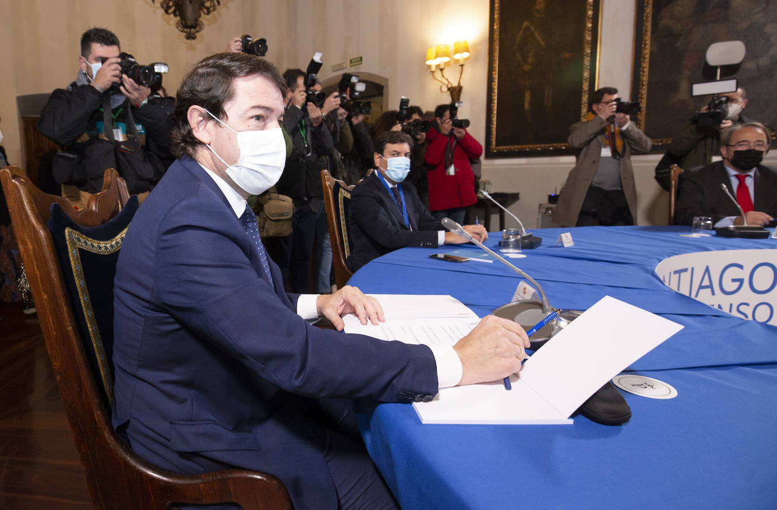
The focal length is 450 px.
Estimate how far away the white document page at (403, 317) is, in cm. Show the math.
Edge pixels: (343, 317), (479, 321)
Physical span ≈ 28.8 cm
Apparent span = √((479 - 343)² + (321 - 317)²) = 136 px
Depth = focal length · physical span / apparent span = 450 · 28.8 / 136 = 95.3 cm
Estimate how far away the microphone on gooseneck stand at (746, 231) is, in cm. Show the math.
Edge pixels: (724, 183), (724, 236)
Physical span ≈ 25.2 cm
Apparent span = 236 - 183 = 53 px
Depth = focal length · physical span / apparent span = 450 · 25.2 / 53 = 214.0 cm
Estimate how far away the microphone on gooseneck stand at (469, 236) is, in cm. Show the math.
Edge pixels: (445, 217), (552, 311)
Physical span ≈ 29.5 cm
Apparent span = √((552 - 445)² + (311 - 217)²) = 142 px
Depth = focal length · physical span / apparent span = 450 · 29.5 / 142 = 93.5 cm
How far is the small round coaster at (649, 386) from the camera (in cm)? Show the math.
Edge pixels: (612, 379), (677, 393)
Physical span ≈ 10.3 cm
Apparent span = √((677 - 612)² + (393 - 379)²) = 66 px
Depth = focal length · physical span / apparent span = 450 · 10.3 / 66 = 70.2 cm
